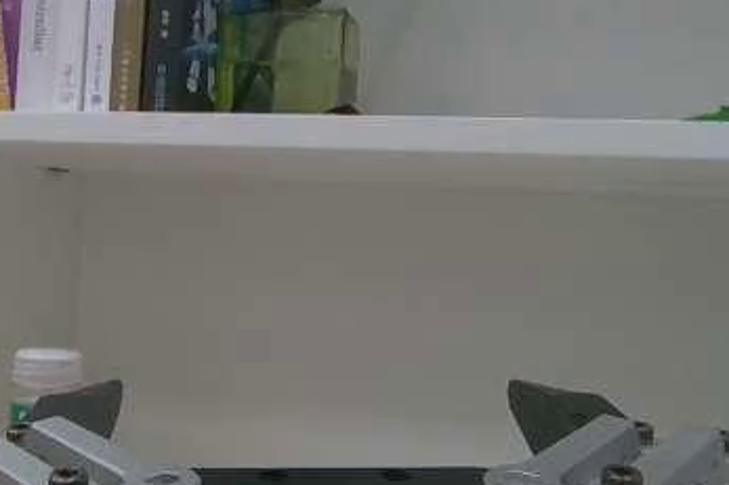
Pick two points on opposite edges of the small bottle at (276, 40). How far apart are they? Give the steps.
Actual size ~ 9.4 cm
Edges: (219, 40), (358, 40)
Size in the image = 358 - 219 = 139 px
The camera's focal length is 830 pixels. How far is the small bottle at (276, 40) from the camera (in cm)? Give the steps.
Depth = focal length * actual size / size in the image = 830 * 9.4 / 139 = 56.1 cm
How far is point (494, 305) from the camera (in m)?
0.632
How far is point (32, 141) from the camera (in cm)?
47.7
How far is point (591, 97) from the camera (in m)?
0.623
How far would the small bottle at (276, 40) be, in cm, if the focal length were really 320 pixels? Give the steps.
Depth = focal length * actual size / size in the image = 320 * 9.4 / 139 = 21.6 cm
